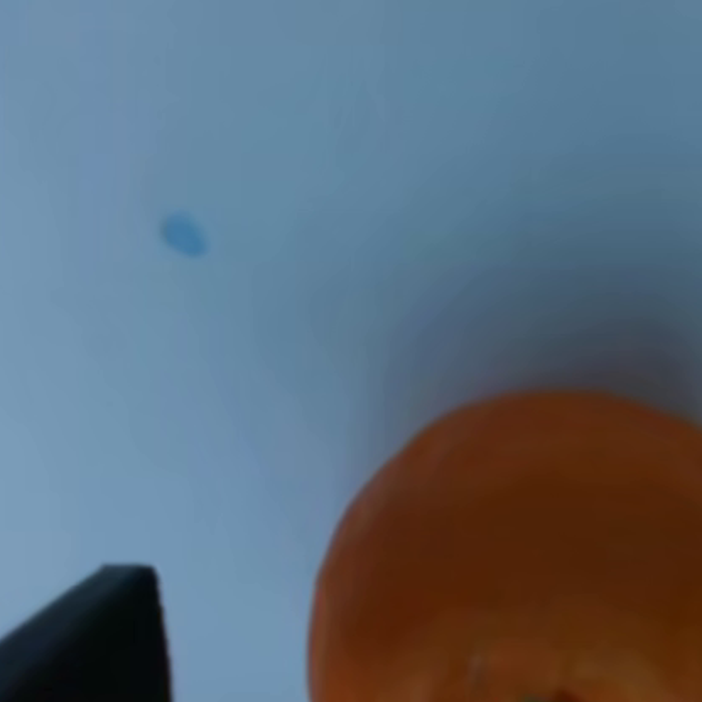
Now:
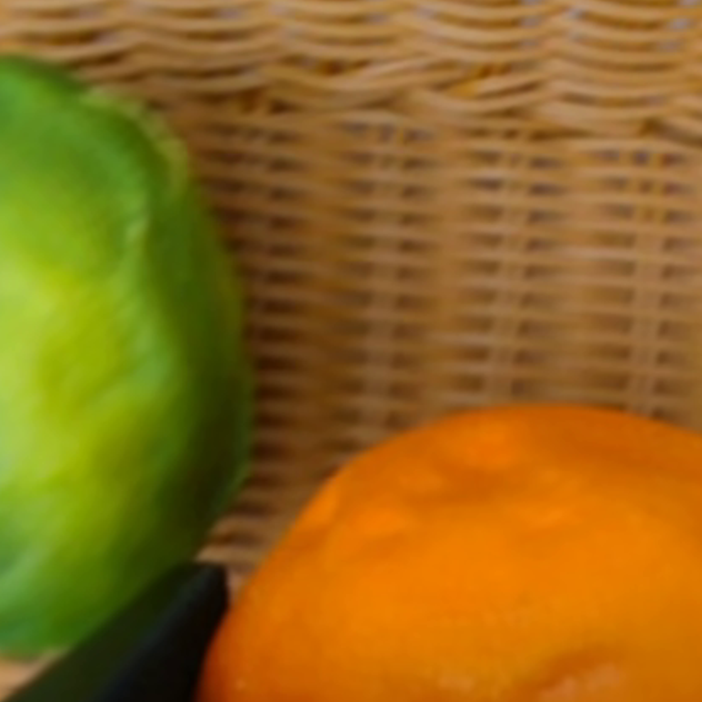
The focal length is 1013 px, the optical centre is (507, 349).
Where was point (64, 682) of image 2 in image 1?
on the gripper
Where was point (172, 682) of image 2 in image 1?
on the gripper
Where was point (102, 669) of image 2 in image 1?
on the gripper
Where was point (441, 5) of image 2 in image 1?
out of view
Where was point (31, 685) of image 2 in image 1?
on the gripper
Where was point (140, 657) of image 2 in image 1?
on the gripper
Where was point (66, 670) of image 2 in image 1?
on the gripper
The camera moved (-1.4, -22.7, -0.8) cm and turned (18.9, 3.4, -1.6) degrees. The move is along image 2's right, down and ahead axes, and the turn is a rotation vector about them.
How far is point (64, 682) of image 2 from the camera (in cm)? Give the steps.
Same point in image 1: it moves with the camera, so can't triangulate
Depth by eye ≈ 9.0 cm
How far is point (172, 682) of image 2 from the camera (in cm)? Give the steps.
Same point in image 1: it moves with the camera, so can't triangulate
Depth by eye ≈ 11.0 cm
